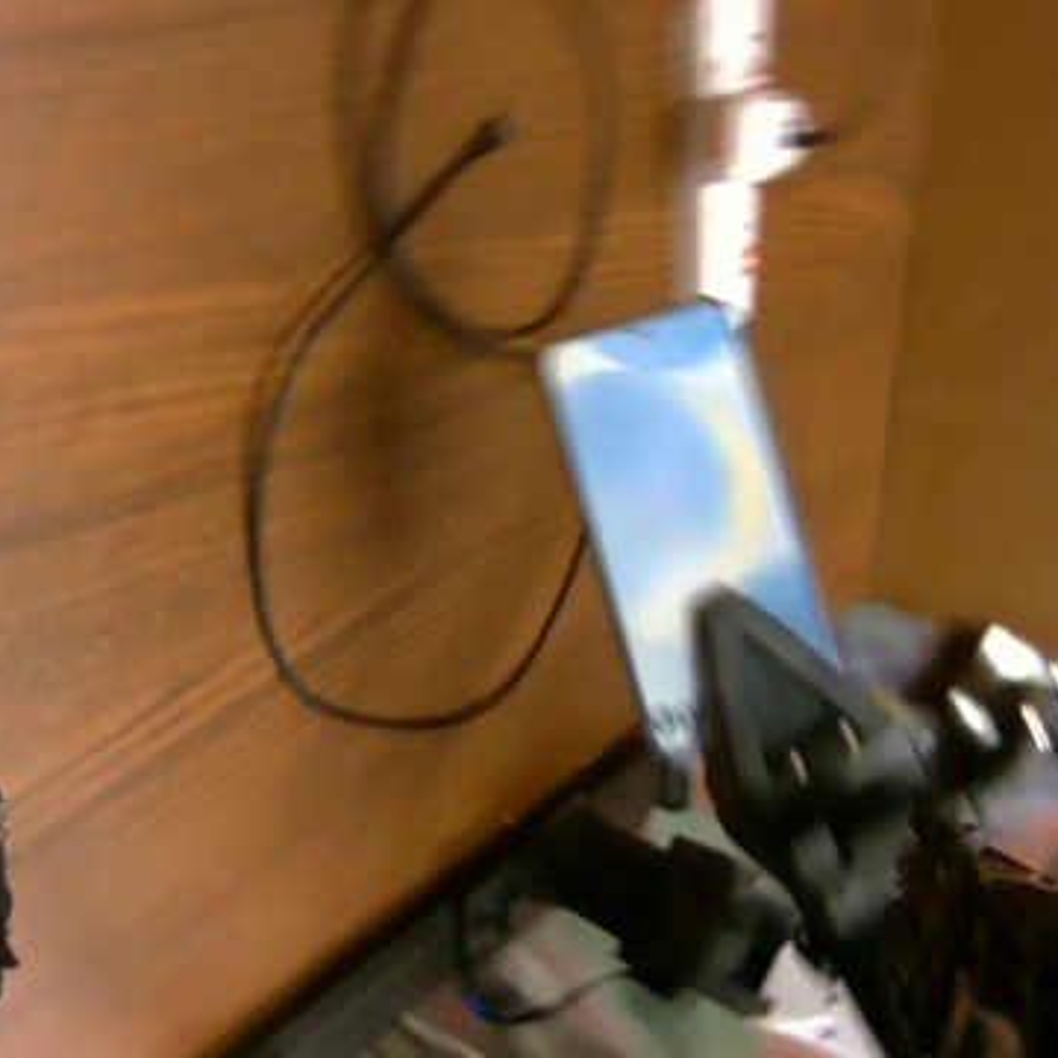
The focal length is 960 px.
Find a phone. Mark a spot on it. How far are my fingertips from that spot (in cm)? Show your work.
Where the fingertips would meet: at (454, 868), depth: about 9.5 cm
Phone: at (653, 386), depth: about 34.4 cm
Forward = object depth - fingertip depth = 34.4 - 9.5 = 24.9 cm
Right of the fingertips: about 6.9 cm
Down from the fingertips: about -8.6 cm
Total distance = sqrt(forward^2 + right^2 + down^2) = sqrt(24.9^2 + 6.9^2 + (-8.6)^2) = 27.2 cm
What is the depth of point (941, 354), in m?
0.903
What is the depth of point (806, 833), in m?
0.322
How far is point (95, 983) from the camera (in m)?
0.418
